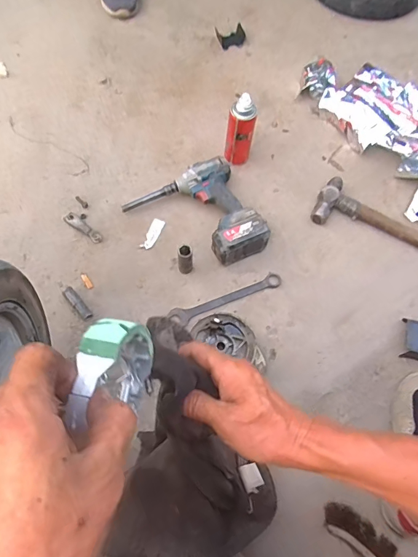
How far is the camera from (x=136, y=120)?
1001 millimetres

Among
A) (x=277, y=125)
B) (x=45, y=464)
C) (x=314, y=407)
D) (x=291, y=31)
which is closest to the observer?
(x=45, y=464)

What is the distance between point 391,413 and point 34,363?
2.351ft

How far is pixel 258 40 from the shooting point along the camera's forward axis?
1149 millimetres

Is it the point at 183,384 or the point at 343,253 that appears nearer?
the point at 183,384

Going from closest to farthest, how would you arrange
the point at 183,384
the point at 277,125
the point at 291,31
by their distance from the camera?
the point at 183,384
the point at 277,125
the point at 291,31

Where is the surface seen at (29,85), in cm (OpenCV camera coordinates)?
(-46.1, -49.6, 103.4)

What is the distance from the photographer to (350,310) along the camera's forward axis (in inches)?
32.65

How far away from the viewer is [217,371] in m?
0.365

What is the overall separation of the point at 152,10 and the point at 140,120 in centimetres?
43.3

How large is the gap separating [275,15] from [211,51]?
0.243 m

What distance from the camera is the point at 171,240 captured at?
34.56 inches

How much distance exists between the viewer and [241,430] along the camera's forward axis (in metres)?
0.342

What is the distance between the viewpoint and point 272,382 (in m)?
0.758

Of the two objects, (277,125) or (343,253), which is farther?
(277,125)

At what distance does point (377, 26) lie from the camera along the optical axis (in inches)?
46.20

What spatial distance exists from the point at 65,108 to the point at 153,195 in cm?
37.0

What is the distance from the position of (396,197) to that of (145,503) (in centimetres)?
83.3

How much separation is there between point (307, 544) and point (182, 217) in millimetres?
663

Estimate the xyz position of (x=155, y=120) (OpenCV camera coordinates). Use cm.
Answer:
(-13.4, -39.4, 100.4)

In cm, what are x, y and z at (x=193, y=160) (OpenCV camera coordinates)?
(-3.8, -28.7, 97.5)

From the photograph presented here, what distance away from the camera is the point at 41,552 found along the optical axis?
0.167 meters

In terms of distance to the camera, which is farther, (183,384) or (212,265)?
(212,265)
